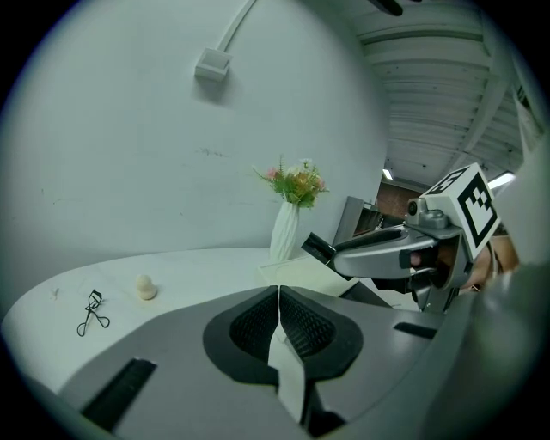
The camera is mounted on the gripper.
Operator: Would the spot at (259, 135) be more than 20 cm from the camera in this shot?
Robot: Yes
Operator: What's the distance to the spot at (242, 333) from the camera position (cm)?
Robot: I'd say 5.7 cm.
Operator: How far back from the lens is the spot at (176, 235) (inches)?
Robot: 13.5 in, roughly.
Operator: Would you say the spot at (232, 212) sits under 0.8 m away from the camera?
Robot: Yes
